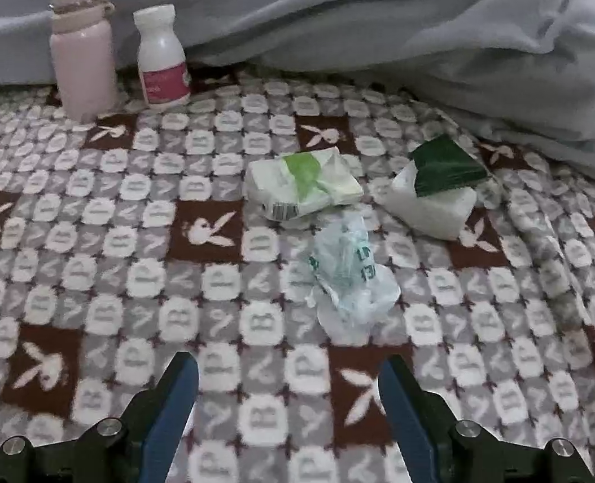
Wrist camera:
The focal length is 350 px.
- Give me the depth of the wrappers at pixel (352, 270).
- approx. 19.1 centimetres
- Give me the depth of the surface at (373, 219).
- approx. 24.7 centimetres
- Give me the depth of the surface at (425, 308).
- approx. 20.5 centimetres
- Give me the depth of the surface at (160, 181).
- approx. 25.6 centimetres
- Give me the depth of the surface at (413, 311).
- approx. 20.3 centimetres
